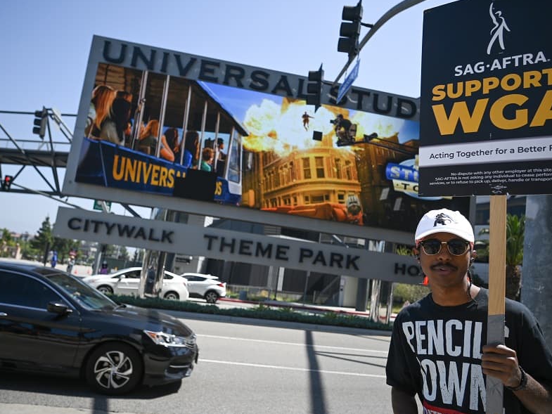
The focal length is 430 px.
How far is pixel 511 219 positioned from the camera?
27.3 metres

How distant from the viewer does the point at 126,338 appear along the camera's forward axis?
18.7 feet

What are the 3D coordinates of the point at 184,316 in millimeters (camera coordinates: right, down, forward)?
(-3363, 4033, 15824)

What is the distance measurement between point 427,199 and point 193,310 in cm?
1210

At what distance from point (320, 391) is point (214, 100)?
48.7 feet

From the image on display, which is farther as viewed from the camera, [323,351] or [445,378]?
[323,351]

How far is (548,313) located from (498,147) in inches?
116

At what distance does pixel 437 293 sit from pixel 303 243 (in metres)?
17.1

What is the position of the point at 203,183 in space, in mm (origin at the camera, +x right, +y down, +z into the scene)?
(-3149, -1010, 18694)

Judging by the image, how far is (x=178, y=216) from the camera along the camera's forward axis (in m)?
24.0

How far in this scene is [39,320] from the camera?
567 cm

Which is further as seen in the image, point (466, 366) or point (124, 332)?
point (124, 332)

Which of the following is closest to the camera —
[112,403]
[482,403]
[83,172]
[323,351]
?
[482,403]

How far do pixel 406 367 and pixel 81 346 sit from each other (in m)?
4.72

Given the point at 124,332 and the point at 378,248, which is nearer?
the point at 124,332

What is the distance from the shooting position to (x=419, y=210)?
20.5 m

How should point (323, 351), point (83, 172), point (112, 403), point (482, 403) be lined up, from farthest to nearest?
point (83, 172) > point (323, 351) > point (112, 403) > point (482, 403)

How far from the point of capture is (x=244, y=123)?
19.2 metres

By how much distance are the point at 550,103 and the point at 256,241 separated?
17308mm

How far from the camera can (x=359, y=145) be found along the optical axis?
2013 cm

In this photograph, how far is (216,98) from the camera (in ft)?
62.7

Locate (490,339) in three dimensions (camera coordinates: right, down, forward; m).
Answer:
(0.93, 0.57, 1.86)

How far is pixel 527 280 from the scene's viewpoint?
14.5 ft
